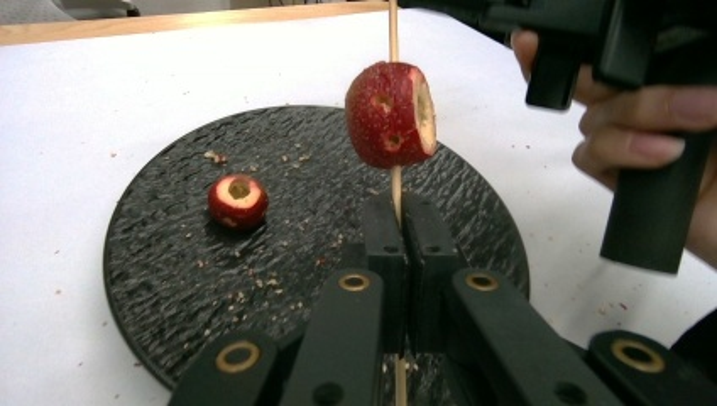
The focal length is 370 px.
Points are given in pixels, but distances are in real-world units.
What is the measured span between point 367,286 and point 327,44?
1.242 ft

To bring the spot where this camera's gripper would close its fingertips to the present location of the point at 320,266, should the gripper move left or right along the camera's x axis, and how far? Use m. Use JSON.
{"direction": "left", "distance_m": 0.029}

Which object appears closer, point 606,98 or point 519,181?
point 606,98

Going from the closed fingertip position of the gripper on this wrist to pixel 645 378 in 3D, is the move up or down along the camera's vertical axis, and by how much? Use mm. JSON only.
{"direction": "down", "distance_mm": 17}

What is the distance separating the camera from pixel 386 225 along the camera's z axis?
8.6 centimetres

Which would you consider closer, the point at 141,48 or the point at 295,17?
the point at 141,48

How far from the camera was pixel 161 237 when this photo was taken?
0.172 m

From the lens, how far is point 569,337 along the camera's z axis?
190 millimetres

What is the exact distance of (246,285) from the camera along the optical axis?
0.554 ft

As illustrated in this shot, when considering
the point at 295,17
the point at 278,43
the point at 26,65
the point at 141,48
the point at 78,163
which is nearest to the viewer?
the point at 78,163

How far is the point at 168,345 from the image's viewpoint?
0.135m

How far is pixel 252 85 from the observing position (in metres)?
0.313

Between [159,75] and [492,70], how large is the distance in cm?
34.6

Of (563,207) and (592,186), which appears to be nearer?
(563,207)

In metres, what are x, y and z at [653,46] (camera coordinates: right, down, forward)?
(0.088, -0.047, 0.109)

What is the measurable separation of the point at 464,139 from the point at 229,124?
0.188 m

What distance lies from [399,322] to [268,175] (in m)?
0.165

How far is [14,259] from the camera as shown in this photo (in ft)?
0.558

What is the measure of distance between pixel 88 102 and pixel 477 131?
1.003ft

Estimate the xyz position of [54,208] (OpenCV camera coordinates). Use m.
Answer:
(-0.162, 0.003, 0.193)

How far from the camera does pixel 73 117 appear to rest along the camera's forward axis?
0.247 metres

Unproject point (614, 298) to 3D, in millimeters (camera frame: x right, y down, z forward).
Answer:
(150, 56, 214)

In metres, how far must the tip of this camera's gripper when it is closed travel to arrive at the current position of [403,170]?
0.137

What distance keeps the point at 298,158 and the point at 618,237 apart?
17.6cm

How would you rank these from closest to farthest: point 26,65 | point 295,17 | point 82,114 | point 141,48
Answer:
1. point 82,114
2. point 26,65
3. point 141,48
4. point 295,17

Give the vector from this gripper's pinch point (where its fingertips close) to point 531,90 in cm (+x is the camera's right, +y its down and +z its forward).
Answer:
(6.3, -5.5, 4.1)

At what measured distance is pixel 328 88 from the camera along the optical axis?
0.333 m
